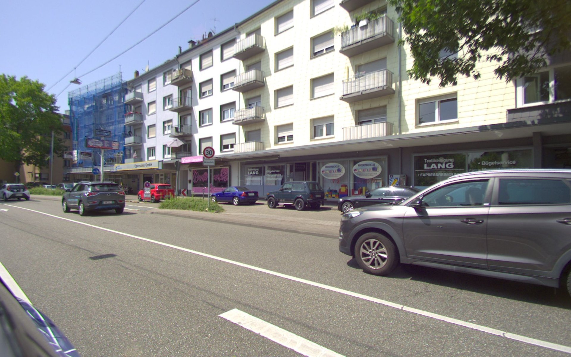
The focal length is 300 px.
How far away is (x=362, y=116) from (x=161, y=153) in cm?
2600

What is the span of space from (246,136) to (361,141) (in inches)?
493

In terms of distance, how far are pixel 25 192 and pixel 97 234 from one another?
23.6 metres

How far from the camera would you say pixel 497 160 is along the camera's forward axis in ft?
46.4

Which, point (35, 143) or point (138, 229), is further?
point (35, 143)

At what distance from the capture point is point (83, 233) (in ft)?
30.6

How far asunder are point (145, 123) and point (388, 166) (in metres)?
32.8

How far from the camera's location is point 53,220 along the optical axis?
12.9 meters

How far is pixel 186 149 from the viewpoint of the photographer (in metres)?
32.5

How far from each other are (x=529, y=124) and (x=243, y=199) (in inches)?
594

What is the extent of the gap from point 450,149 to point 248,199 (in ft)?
39.9

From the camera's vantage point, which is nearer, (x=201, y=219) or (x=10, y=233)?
(x=10, y=233)

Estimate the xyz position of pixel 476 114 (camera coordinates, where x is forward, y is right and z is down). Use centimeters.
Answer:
(1394, 918, -286)

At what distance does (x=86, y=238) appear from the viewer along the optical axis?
8.31 meters

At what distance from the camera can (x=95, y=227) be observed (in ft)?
34.6

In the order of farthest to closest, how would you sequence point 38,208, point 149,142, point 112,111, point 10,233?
point 112,111, point 149,142, point 38,208, point 10,233

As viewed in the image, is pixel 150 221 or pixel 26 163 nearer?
pixel 150 221

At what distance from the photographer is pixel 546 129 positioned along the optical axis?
11.6m

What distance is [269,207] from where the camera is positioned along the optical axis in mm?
18177

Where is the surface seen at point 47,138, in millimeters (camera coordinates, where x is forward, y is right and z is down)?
(56801, -44812, -7300)

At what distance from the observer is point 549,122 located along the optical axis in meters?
10.8

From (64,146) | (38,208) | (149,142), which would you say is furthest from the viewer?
(64,146)

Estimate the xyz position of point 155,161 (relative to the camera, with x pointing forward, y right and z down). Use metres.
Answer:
(36.71, -15.53, -1.88)
